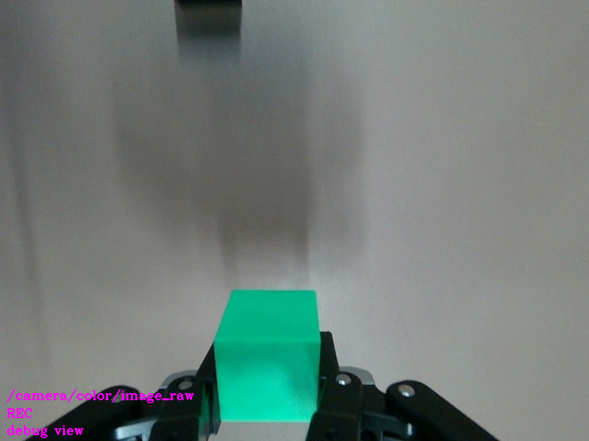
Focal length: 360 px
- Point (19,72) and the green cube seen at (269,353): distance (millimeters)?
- 207 mm.
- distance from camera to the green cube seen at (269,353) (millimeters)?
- 119 mm.
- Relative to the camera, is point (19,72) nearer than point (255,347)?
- No.
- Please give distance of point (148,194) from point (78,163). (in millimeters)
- 43 mm.
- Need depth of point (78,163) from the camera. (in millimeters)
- 204 mm.
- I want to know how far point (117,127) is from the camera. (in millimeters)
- 201 mm.
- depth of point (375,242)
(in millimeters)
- 215 mm.
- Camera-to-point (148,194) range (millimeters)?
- 207 mm.
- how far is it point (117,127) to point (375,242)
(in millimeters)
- 164 mm.
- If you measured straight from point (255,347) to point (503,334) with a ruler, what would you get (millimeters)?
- 184 mm.
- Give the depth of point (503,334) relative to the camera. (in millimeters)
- 226 mm.
